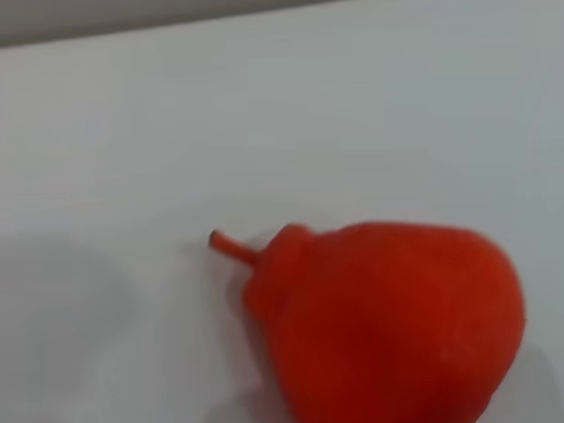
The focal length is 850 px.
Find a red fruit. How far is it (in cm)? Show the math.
Position in the image: (393, 323)
Endpoints: (268, 350), (520, 341)
Size in the image = √((520 − 268)² + (350 − 341)²) = 252 px
True size ≈ 7.8 cm
Depth = focal length × true size ÷ size in the image = 850 × 7.8 ÷ 252 = 26.3 cm
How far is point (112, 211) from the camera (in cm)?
29.7
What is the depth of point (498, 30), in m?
0.390
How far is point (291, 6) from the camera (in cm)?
39.2
